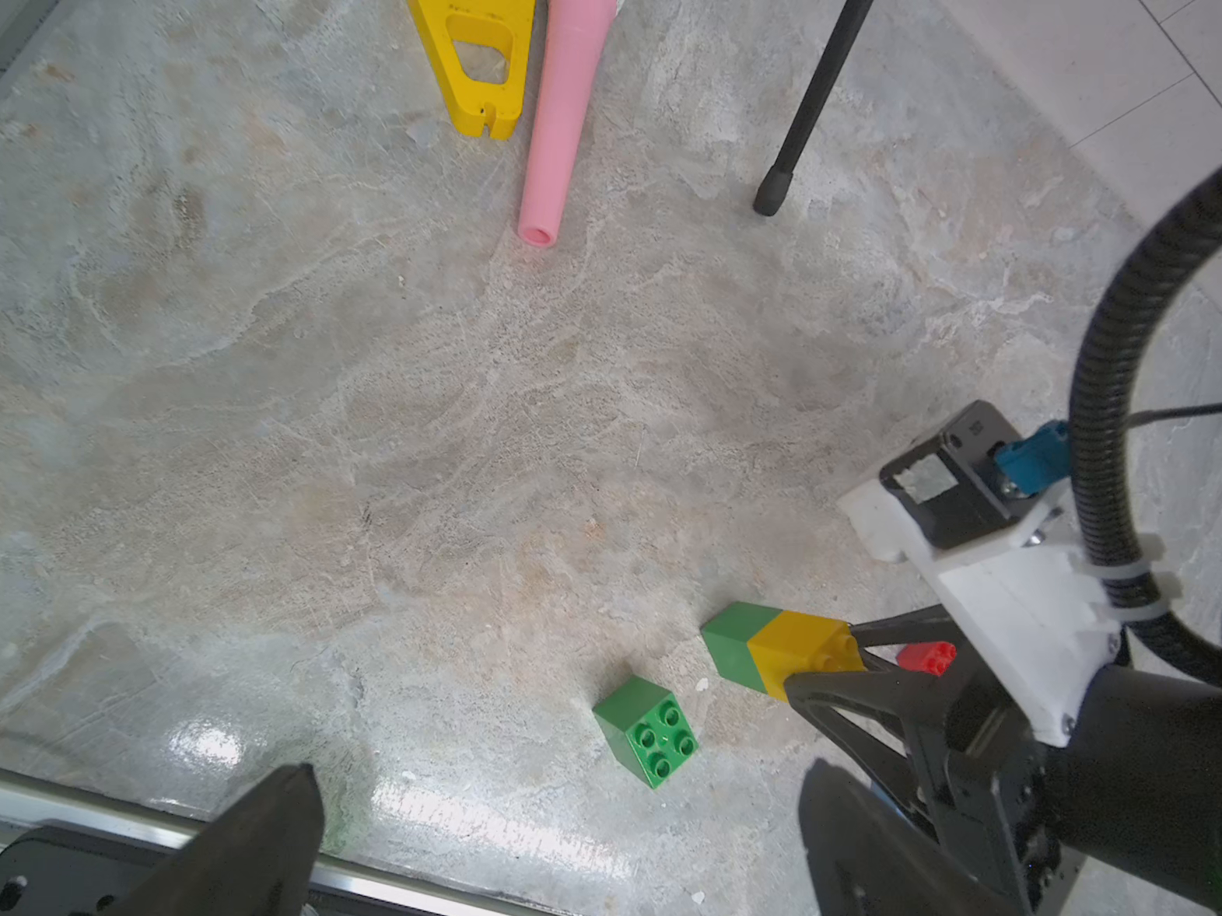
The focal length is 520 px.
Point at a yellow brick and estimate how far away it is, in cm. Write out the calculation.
Position in the image: (802, 643)
Opposite edges: (757, 667), (848, 631)
Size in the image = √((848 − 757)² + (667 − 631)²) = 98 px
Physical size ≈ 4.7 cm
Depth = focal length × physical size / size in the image = 520 × 4.7 / 98 = 24.9 cm
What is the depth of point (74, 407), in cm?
21.2
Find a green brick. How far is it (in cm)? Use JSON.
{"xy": [652, 740], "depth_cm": 24.6}
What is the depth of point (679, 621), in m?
0.299
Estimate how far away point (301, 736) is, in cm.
22.9
